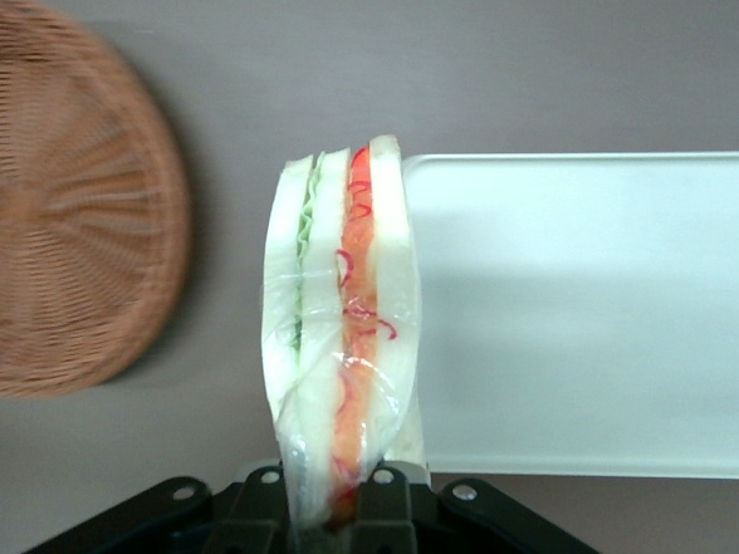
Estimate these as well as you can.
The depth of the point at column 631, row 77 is 34.3 centimeters.
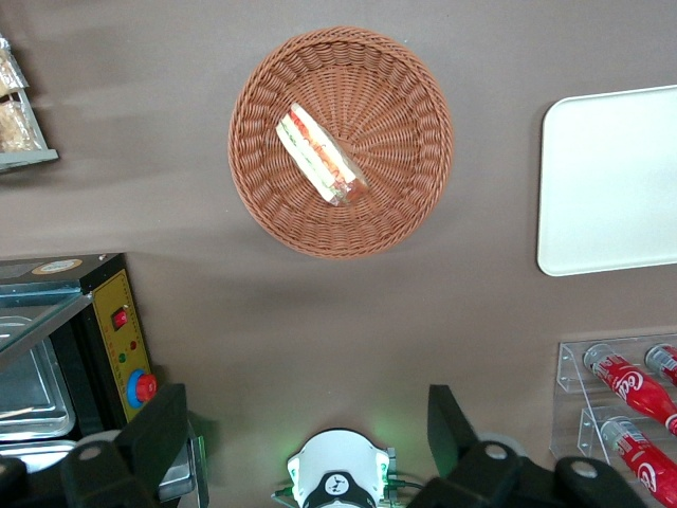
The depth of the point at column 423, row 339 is 68.5 centimeters.
